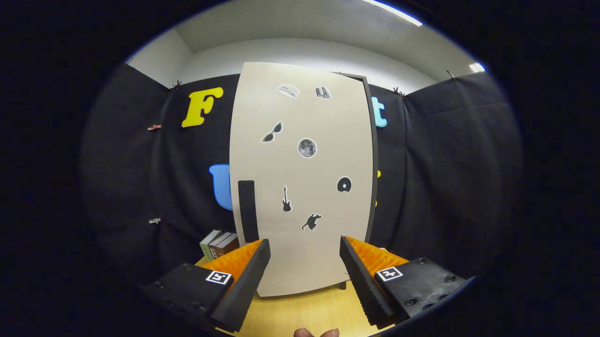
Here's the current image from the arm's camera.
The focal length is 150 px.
Find the distance between the point at (387,130) and the camera.
a: 102.3 cm b: 48.4 cm
Answer: a
Report the point-to-point distance between the point at (387,105) and the point at (387,130).
a: 15.0 cm b: 48.5 cm c: 26.9 cm d: 8.3 cm
Answer: c
In this picture, how far from the camera is the point at (401,223)?
a: 13.0 cm b: 102.7 cm c: 25.9 cm d: 51.6 cm
Answer: b
what is the distance from camera to the point at (387,105) minus the distance to the point at (426,133)
a: 37.8 cm b: 18.9 cm
Answer: b
Depth ordering question: the point at (428,213) in front of the point at (178,186) relative to the camera?
a: Yes b: No
Answer: b
Find the depth of the point at (414,131).
a: 152.9 cm b: 94.8 cm c: 246.6 cm d: 397.8 cm
Answer: b
I'm wondering how far the point at (178,186) is from the point at (428,213).
a: 98.1 cm b: 162.8 cm
Answer: b
